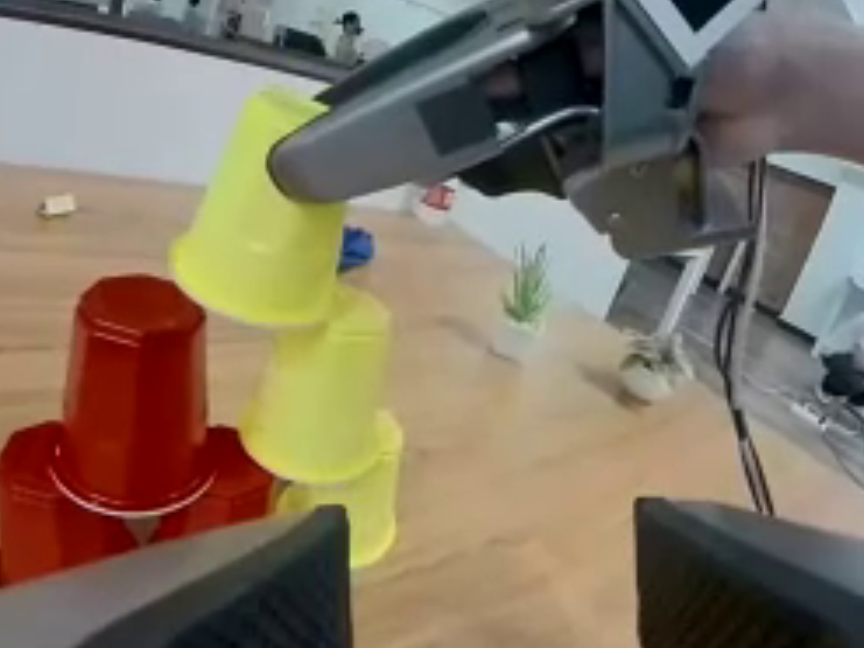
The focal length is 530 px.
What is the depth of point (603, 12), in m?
0.14
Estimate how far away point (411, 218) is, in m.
1.02
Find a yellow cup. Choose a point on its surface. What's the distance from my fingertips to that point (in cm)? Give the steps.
Where the fingertips would meet: at (521, 499), depth ≈ 11.0 cm
Yellow cup: at (253, 257), depth ≈ 17.5 cm
Ahead = object depth - fingertip depth = 17.5 - 11.0 = 6.5 cm
Right of the fingertips ≈ -8.9 cm
Down from the fingertips ≈ -5.3 cm
Straight-line distance = √(ahead² + right² + down²) = √(6.5² + (-8.9)² + (-5.3)²) = 12.2 cm
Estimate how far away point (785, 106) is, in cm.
18.3
